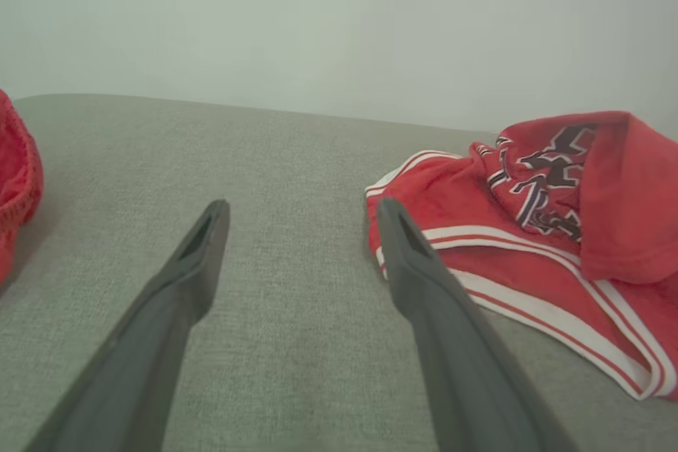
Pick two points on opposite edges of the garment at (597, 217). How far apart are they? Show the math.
Physical size ~ 14.6 cm
Opposite edges: (539, 329), (646, 125)
Apparent size = sqrt((646 - 539)**2 + (329 - 125)**2) = 230 px
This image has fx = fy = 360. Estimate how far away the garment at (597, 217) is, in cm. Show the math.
Depth = focal length * physical size / apparent size = 360 * 14.6 / 230 = 22.9 cm
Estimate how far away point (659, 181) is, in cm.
21.7
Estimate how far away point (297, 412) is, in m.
0.172
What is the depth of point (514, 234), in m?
0.253
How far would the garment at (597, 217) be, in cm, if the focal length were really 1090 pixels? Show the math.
Depth = focal length * physical size / apparent size = 1090 * 14.6 / 230 = 69.2 cm
